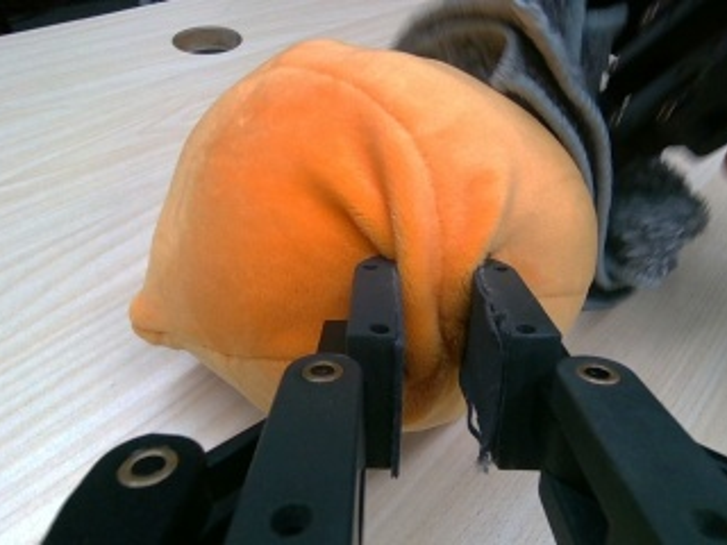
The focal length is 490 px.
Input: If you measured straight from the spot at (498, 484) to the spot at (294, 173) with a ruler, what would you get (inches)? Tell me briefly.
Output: The straight-line distance between the spot at (498, 484) and the spot at (294, 173) is 4.8 in.
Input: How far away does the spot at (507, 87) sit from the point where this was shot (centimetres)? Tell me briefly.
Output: The z-distance from the camera to the spot at (507, 87) is 12.5 cm.
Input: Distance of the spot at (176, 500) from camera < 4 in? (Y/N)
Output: Y
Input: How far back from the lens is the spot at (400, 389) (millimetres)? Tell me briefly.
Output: Relative to the camera, the spot at (400, 389) sits at a depth of 79 mm.
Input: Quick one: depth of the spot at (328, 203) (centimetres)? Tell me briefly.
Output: The camera is separated from the spot at (328, 203) by 10.5 cm.
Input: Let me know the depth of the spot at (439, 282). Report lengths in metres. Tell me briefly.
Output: The estimated depth of the spot at (439, 282) from the camera is 0.101 m.
